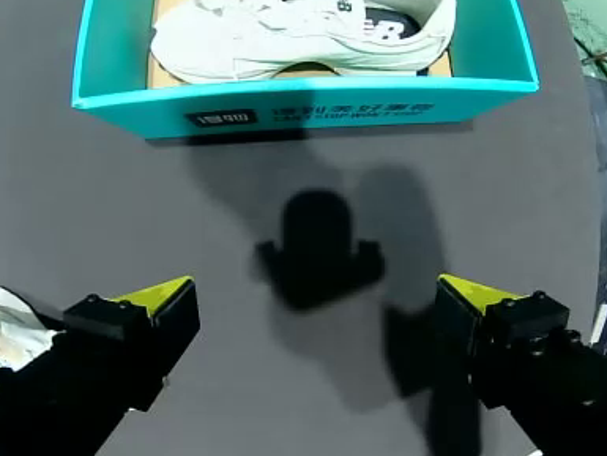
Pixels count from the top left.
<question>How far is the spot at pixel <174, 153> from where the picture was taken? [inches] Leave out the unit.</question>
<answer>13.0</answer>
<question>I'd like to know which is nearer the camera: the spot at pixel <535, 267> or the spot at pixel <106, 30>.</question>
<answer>spot at pixel <106, 30></answer>
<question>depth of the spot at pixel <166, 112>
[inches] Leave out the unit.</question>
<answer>8.9</answer>
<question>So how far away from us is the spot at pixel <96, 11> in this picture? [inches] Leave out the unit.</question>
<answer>7.5</answer>
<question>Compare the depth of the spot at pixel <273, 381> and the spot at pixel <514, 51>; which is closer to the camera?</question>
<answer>spot at pixel <514, 51></answer>
